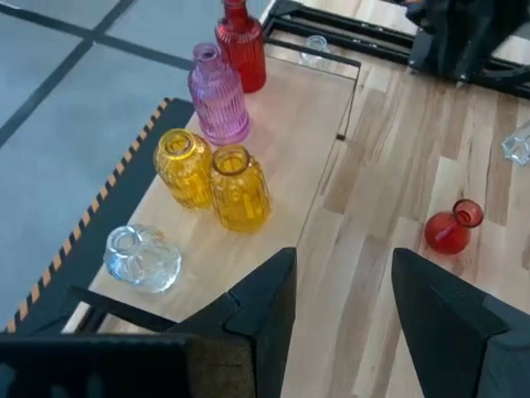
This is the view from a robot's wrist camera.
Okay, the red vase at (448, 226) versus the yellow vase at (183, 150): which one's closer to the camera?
It looks like the yellow vase is nearer.
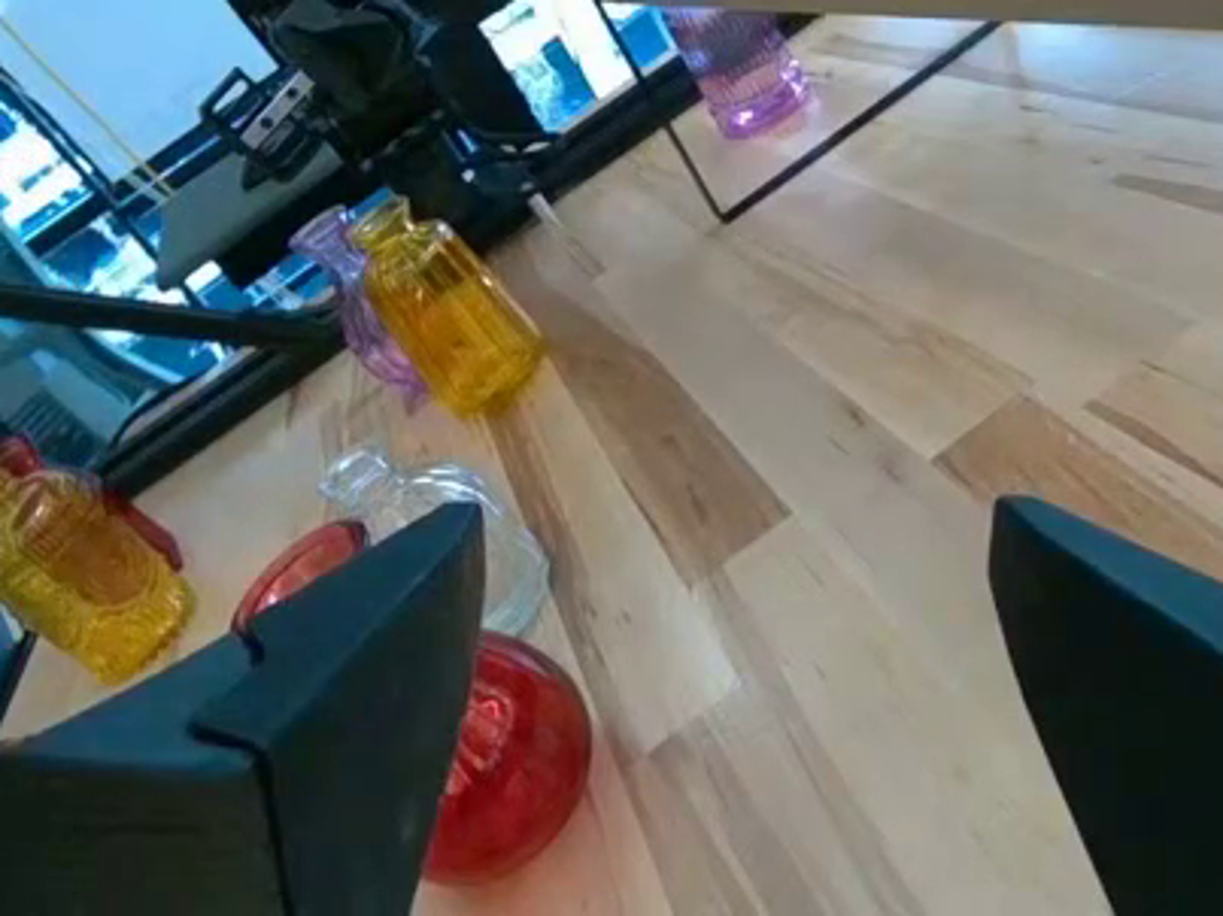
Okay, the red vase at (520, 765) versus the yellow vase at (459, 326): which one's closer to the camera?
It looks like the red vase is nearer.
